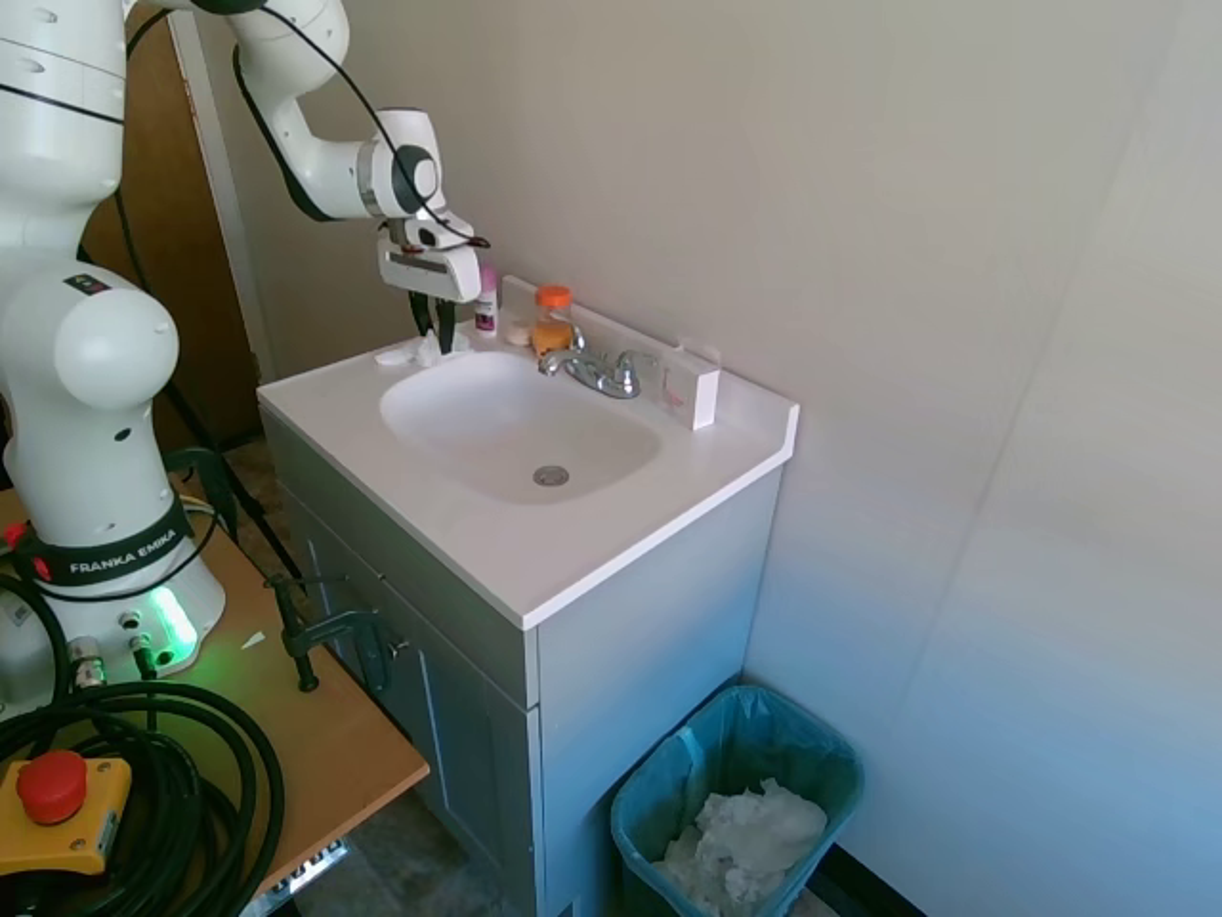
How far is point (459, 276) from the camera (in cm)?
105.7
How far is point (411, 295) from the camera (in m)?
1.163
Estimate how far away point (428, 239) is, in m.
1.042
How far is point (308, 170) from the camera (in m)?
0.940
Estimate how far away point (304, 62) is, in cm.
75.1
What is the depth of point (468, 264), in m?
1.066
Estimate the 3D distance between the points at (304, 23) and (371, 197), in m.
0.247
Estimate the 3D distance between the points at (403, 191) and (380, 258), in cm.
23.9
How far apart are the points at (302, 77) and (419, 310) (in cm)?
42.8
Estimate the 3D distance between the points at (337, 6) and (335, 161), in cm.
22.6
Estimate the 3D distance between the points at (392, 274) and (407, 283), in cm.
3.8
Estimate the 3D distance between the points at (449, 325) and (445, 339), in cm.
2.2
